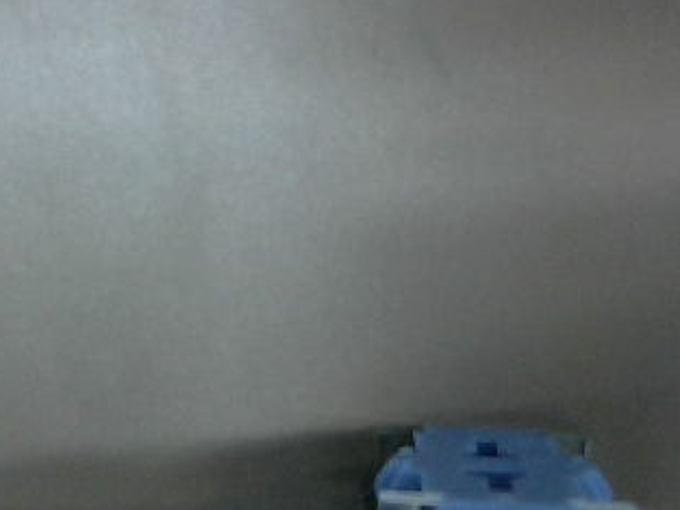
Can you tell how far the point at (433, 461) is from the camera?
approx. 0.14 m

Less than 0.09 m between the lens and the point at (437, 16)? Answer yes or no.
no

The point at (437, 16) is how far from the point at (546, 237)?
approx. 0.04 m

